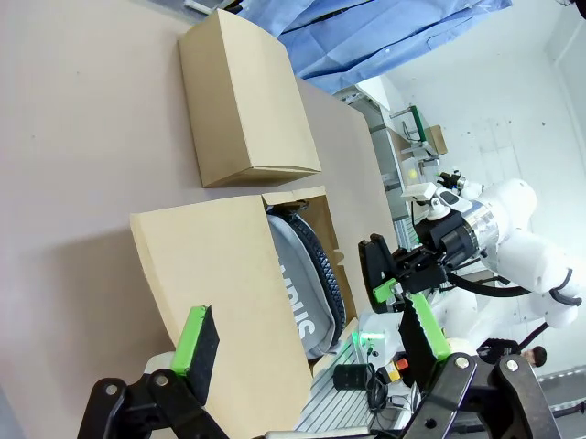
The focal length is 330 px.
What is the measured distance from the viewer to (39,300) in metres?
0.227

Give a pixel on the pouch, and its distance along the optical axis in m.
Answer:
[298, 293], 0.415 m

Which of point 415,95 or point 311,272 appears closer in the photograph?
point 311,272

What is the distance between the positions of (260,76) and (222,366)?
374 mm

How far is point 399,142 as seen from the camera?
7.052 feet

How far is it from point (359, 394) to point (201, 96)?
1002 millimetres

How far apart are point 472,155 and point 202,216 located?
3.110 metres

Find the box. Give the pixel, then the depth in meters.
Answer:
(220,274), 0.283 meters

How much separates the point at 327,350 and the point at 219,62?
407 mm

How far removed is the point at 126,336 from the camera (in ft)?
0.971

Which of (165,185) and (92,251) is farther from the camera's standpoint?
(165,185)

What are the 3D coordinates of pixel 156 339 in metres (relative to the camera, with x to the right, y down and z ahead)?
(-0.148, 0.125, 0.324)

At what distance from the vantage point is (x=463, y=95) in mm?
2718

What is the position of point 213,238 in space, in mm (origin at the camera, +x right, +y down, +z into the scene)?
(-70, 12, 289)

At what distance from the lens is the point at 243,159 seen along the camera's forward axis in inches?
15.04

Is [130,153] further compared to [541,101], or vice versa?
[541,101]

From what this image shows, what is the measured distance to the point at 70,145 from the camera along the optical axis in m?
0.277

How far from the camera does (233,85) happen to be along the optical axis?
37.9 cm

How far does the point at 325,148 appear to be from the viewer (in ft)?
2.620
